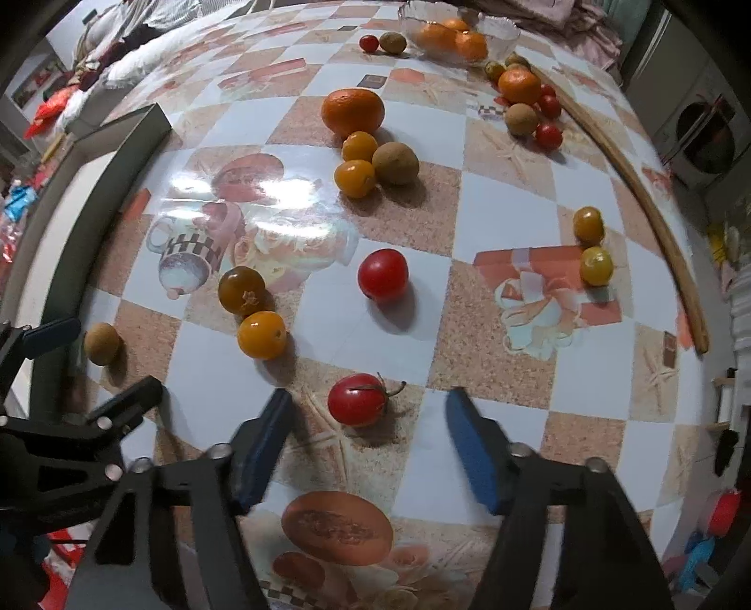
(1) Which side of the frame should the arm head for if it wants to touch the dark tomato near (241, 290): left or right?
a: left
b: right
Solution: a
(2) If a flashlight at the red stemmed tomato near (356, 399) were aimed straight at the dark tomato near (241, 290), which way across the photo would its beam point, right or left?
a: left
b: right
Solution: a
(3) If this photo were turned upside down, which would then appear lower in it: the red stemmed tomato near (356, 399) or the dark tomato near (241, 290)?
a: the red stemmed tomato
b: the dark tomato
Solution: b
